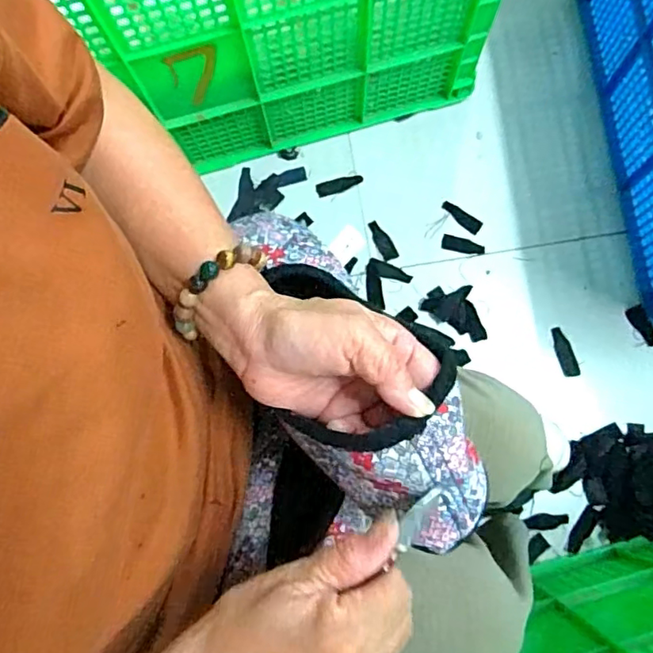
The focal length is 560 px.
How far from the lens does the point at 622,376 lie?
877 millimetres

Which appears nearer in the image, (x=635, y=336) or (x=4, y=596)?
(x=4, y=596)

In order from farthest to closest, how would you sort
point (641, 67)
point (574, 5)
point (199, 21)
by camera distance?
point (574, 5)
point (641, 67)
point (199, 21)

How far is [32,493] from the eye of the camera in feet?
0.709

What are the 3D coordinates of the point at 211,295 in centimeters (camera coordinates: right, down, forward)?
(-5.9, -1.6, 29.3)

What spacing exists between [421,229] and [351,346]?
0.684m

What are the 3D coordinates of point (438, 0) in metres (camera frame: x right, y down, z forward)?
(0.144, -0.419, 0.702)

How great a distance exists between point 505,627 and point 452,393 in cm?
22.6

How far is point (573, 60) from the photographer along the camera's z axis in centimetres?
95.5

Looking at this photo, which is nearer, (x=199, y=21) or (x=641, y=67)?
(x=199, y=21)

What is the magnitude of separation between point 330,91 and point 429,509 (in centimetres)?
70.3

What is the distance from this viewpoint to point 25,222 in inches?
7.96

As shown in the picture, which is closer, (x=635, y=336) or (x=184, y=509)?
(x=184, y=509)

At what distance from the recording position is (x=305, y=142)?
93.9 cm

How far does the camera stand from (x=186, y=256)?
0.303 metres

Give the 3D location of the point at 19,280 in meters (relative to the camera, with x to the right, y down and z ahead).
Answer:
(-0.109, -0.017, 0.205)

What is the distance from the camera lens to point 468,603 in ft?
1.324

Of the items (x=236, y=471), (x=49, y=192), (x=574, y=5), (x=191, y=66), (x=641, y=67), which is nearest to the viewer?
(x=49, y=192)

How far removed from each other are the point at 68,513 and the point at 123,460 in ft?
0.092

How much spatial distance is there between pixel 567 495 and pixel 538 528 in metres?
0.065

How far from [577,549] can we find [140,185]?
2.665ft

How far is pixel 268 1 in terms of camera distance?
2.079ft

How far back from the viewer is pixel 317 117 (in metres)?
0.892
